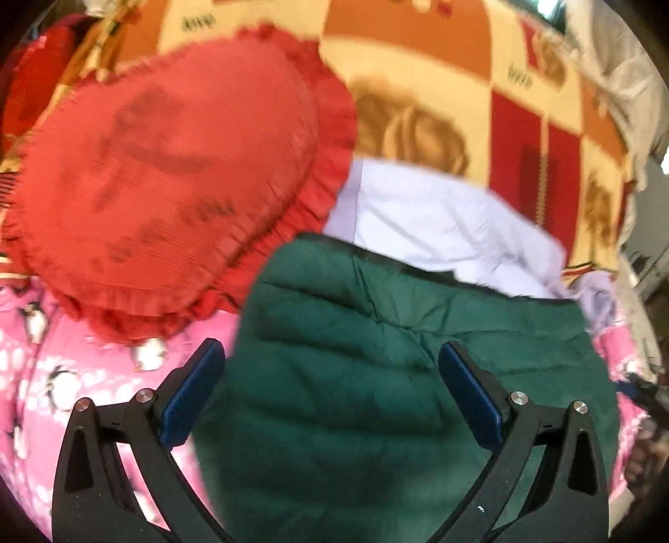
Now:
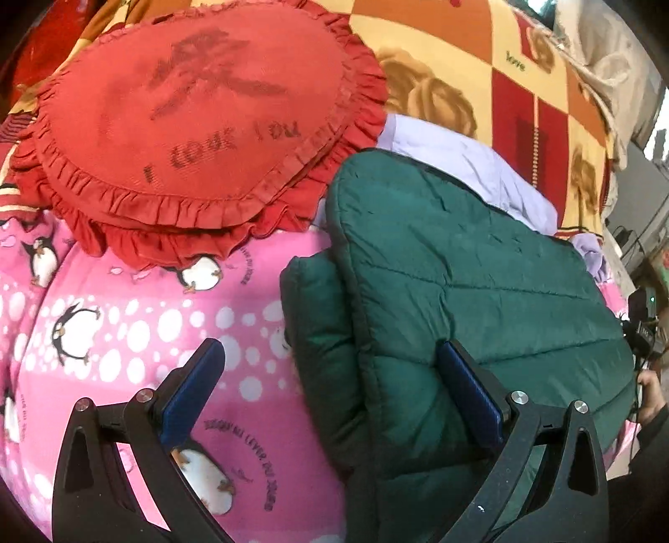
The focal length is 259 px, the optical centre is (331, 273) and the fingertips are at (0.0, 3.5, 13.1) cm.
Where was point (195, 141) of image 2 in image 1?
[130, 234]
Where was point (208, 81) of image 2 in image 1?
[143, 160]
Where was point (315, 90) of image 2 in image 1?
[257, 153]
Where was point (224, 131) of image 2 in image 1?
[154, 222]
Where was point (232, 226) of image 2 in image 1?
[171, 312]
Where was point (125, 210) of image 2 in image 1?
[83, 295]
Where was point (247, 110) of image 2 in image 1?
[180, 192]
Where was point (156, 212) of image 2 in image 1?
[105, 299]
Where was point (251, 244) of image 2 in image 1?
[192, 326]
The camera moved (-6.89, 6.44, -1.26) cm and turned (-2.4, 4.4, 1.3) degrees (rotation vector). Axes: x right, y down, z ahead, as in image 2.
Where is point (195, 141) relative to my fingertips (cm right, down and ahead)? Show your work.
Same point in image 1: (130, 234)
Lens distortion: too large to triangulate
Estimated depth ≈ 15.3 cm
Right of the camera ≈ -10.0 cm
Down from the camera ≈ -9.8 cm
Offset = (right, down, depth) - fingertips = (-10.0, -9.8, 15.3) - (0.0, 3.5, 13.1) = (-10.0, -13.3, 2.2) cm
Between the fingers? no
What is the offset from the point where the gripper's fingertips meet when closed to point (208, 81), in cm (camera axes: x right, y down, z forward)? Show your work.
Same point in image 1: (143, 160)
Lens distortion: too large to triangulate
Estimated depth ≈ 15.1 cm
Right of the camera ≈ -10.2 cm
Down from the camera ≈ -15.9 cm
Offset = (right, down, depth) - fingertips = (-10.2, -15.9, 15.1) - (0.0, 3.5, 13.1) = (-10.2, -19.4, 2.0) cm
Between the fingers? no
